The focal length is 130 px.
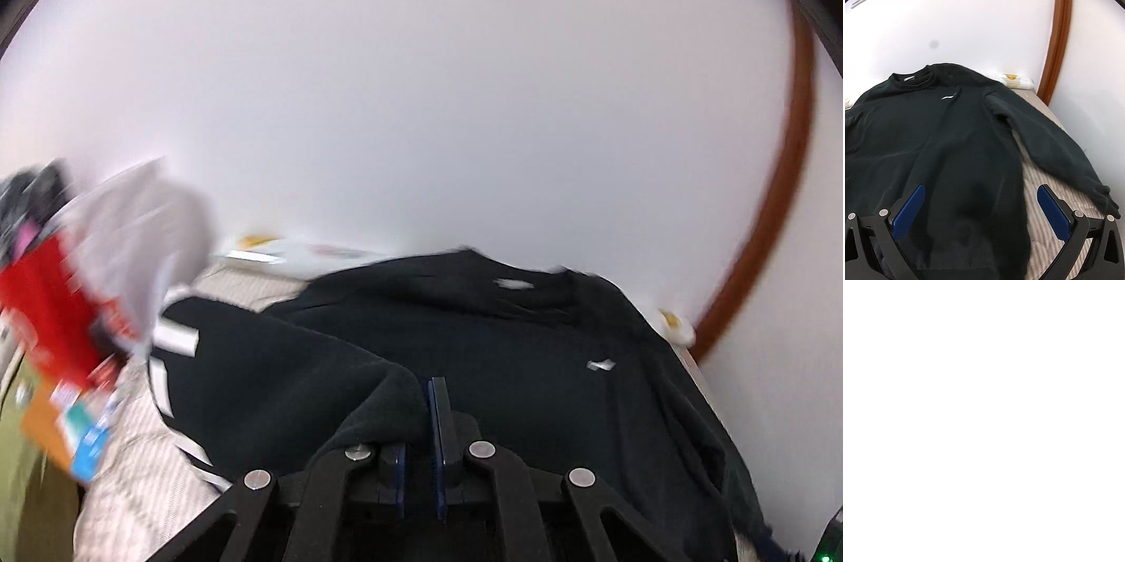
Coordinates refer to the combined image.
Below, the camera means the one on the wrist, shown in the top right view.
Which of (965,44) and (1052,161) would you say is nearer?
(1052,161)

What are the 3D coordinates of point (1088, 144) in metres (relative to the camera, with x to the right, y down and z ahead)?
(0.364, 0.010, 0.365)

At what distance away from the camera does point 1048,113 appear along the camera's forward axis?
15.52 inches

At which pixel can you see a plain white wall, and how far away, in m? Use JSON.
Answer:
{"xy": [978, 32], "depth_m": 0.366}

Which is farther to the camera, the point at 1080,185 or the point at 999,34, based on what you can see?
the point at 999,34

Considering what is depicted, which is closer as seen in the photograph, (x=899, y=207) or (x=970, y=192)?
(x=899, y=207)

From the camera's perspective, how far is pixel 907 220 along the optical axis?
6.6cm

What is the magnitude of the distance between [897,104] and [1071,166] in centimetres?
48.5

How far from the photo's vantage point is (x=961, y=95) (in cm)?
38.6

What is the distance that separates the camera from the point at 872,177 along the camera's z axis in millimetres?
166

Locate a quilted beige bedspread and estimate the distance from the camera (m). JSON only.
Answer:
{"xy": [1047, 178], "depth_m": 0.222}

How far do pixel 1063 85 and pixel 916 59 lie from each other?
0.60 m

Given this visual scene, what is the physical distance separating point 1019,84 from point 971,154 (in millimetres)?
399

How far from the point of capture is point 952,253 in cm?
11.5

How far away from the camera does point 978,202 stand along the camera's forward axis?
6.63 inches

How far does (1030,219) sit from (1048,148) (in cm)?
14.0

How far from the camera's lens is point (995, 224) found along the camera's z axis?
5.77 inches

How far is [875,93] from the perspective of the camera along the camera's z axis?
0.35 meters

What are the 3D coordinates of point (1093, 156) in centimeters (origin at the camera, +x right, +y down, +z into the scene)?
(37.2, 4.9, 34.0)
